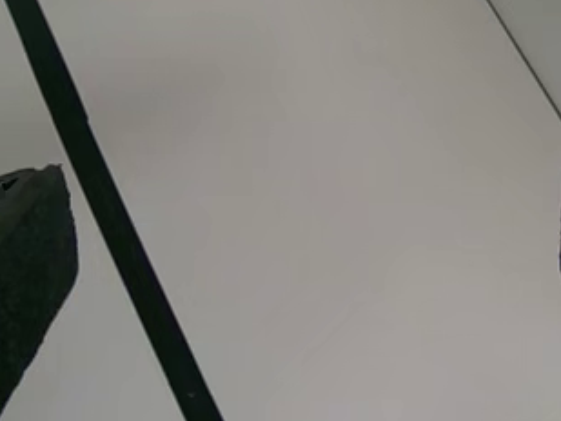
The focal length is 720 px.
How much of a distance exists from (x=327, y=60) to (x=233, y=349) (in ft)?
0.664

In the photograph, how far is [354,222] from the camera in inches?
18.06

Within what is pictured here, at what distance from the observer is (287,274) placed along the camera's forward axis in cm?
44.4

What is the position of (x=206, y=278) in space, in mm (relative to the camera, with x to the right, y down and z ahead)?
(-43, 39, 438)

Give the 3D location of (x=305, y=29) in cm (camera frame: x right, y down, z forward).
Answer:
(1.8, -12.7, 49.5)

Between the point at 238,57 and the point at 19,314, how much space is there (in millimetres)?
397

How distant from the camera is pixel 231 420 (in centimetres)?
41.7

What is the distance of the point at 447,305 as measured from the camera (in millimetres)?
450

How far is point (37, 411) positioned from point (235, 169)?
0.173 m

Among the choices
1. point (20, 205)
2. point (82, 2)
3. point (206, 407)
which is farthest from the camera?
point (82, 2)

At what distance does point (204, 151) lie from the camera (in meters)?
0.461

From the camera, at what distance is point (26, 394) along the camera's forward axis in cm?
41.0

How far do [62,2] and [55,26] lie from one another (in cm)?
1.8

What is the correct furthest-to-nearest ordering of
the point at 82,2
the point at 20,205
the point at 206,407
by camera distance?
the point at 82,2 → the point at 206,407 → the point at 20,205

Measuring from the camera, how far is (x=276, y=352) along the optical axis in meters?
0.430

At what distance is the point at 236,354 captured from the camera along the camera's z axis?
1.402ft

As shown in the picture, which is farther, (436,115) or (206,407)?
(436,115)

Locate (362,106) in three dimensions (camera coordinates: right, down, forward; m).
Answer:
(0.056, -0.072, 0.484)

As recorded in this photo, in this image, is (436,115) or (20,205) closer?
(20,205)

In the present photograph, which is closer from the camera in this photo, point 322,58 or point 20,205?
point 20,205

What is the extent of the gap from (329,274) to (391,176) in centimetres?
7.9

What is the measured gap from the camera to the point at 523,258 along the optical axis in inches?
18.31

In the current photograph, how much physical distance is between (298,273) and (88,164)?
14.4 centimetres
